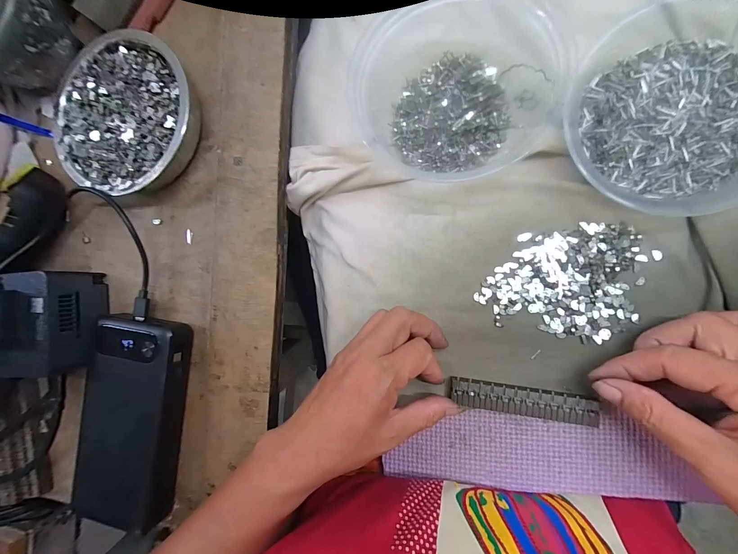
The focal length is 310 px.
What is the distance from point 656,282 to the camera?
212mm

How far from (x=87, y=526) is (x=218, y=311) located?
0.410 meters

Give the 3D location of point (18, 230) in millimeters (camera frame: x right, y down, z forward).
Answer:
(-274, -36, 244)

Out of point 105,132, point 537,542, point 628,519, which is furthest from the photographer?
point 105,132

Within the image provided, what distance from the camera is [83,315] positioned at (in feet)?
0.795

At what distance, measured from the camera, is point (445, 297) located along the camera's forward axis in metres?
0.239

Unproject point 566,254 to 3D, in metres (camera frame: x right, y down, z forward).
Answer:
(0.140, -0.016, 0.221)

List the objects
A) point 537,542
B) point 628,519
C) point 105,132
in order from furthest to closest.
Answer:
point 105,132
point 628,519
point 537,542

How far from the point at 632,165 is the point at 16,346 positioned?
44.0cm

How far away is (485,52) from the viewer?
248 mm

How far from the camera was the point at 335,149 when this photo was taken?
25.2 centimetres

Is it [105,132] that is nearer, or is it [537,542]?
[537,542]

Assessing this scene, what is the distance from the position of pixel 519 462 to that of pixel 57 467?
14.98 inches

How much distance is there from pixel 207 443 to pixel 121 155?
231 mm

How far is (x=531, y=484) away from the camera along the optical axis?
226 millimetres

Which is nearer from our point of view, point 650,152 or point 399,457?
point 650,152

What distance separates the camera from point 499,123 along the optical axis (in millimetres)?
236

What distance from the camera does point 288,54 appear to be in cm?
24.8

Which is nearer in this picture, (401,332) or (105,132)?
(401,332)

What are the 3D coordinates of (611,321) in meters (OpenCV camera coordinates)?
(0.168, 0.031, 0.217)

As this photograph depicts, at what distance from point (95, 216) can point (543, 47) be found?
385 mm

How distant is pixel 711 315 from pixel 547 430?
12.0cm

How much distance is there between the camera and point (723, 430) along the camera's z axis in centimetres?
15.3
